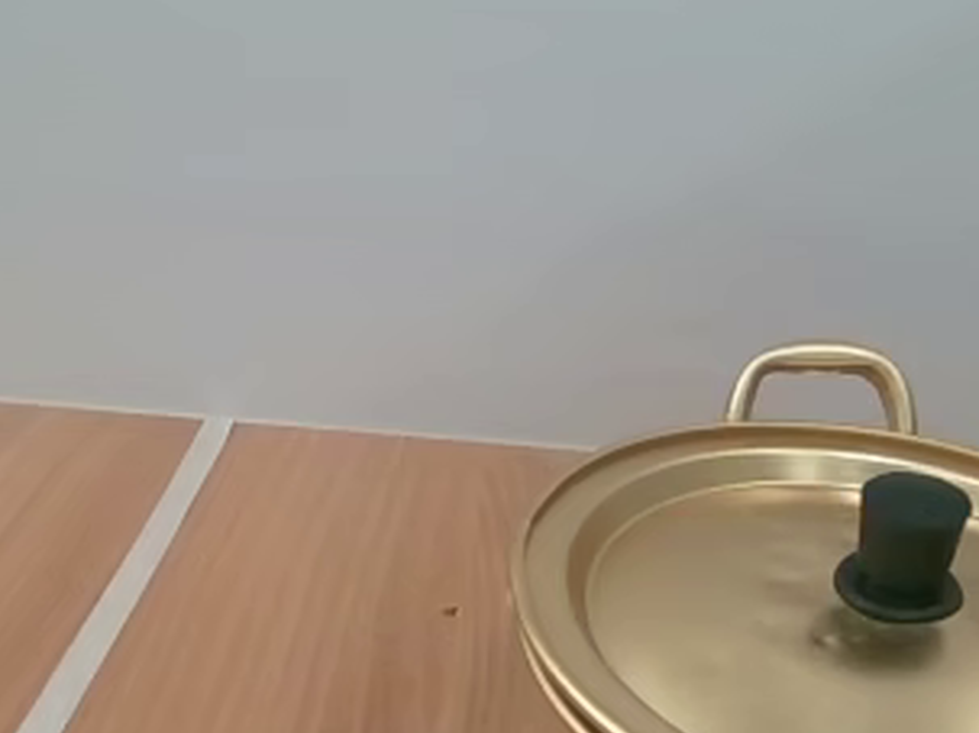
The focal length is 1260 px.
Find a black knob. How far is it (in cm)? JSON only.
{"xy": [893, 579], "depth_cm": 26.8}
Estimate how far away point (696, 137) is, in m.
0.432
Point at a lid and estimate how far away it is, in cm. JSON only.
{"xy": [873, 644], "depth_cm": 26.2}
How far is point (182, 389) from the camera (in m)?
0.505
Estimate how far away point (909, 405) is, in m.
0.358
